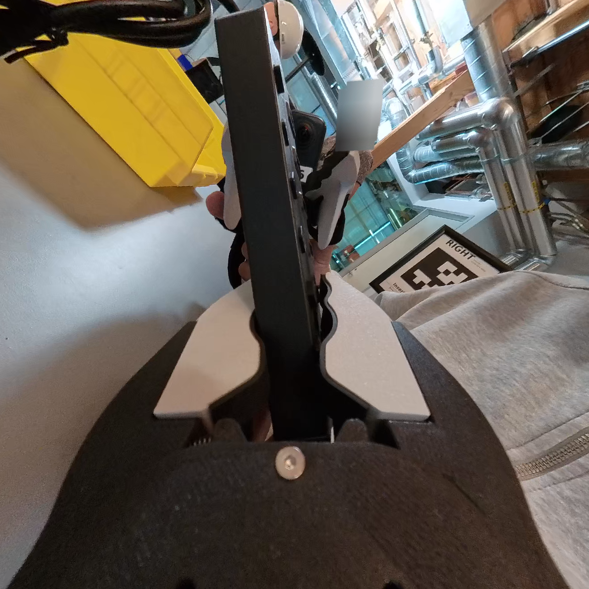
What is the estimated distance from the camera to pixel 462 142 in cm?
241.1

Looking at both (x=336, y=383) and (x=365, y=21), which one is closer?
(x=336, y=383)

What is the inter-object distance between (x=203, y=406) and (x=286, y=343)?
3.5cm

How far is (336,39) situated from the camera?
3928 mm

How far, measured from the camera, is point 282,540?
4.1 centimetres

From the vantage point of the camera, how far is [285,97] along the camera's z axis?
0.113 meters

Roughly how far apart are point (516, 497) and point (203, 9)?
0.183 meters

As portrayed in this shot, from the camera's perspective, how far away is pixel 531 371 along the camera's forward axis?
8.15 inches

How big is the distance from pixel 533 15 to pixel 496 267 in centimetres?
317.6

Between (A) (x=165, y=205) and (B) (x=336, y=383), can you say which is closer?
(B) (x=336, y=383)

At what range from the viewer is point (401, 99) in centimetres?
340.0

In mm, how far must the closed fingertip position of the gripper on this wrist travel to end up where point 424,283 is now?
766

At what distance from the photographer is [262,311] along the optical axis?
0.299ft

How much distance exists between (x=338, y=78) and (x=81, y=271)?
5.666 m

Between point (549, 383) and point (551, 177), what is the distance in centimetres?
337.4

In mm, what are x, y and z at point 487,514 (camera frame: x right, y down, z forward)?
(36, 41, 46)

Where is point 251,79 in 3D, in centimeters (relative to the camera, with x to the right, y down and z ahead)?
(-1.5, -7.7, 8.8)

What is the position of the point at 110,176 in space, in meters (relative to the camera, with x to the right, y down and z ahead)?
(-0.173, -0.111, 0.232)

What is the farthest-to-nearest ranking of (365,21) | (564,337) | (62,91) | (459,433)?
(365,21) → (62,91) → (564,337) → (459,433)

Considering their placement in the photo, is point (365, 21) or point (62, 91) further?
point (365, 21)

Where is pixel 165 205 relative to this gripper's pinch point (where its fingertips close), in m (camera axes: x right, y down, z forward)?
(-0.151, -0.097, 0.148)

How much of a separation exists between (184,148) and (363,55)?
487.6cm

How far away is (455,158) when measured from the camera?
9.418 ft

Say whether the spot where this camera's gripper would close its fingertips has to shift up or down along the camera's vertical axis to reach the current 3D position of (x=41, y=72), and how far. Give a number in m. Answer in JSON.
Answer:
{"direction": "up", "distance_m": 0.200}

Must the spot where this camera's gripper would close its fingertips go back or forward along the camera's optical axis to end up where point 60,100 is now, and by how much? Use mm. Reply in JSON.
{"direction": "forward", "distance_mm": 95}

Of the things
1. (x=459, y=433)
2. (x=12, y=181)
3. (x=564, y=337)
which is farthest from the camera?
(x=564, y=337)

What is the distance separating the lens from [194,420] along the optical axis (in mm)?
62
